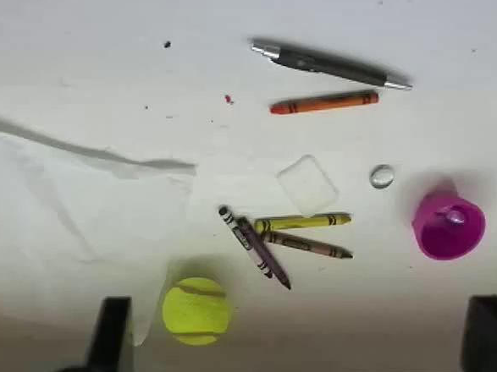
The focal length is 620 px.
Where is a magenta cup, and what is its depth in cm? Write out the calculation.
Location: (448, 221)
Endpoints: (416, 212), (477, 244)
Span in pixels = sqrt((477 - 416)^2 + (244 - 212)^2) = 69 px
Actual span ≈ 5.9 cm
Depth = focal length * actual span / span in pixels = 620 * 5.9 / 69 = 53.0 cm
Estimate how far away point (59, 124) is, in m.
0.516
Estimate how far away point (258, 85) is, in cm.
50.2
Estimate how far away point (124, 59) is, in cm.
48.9
